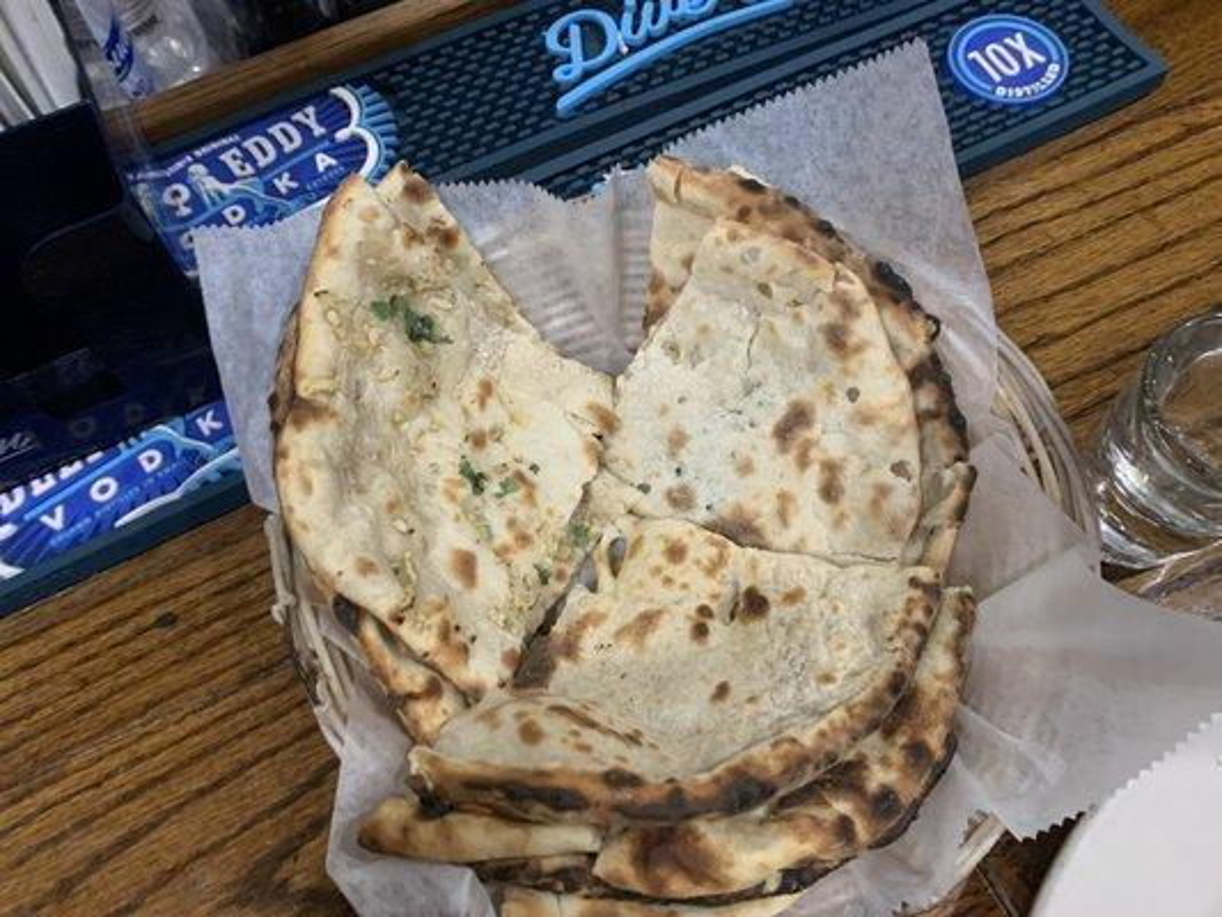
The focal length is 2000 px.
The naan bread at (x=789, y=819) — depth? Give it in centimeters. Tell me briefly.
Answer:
Roughly 55.6 cm from the viewpoint.
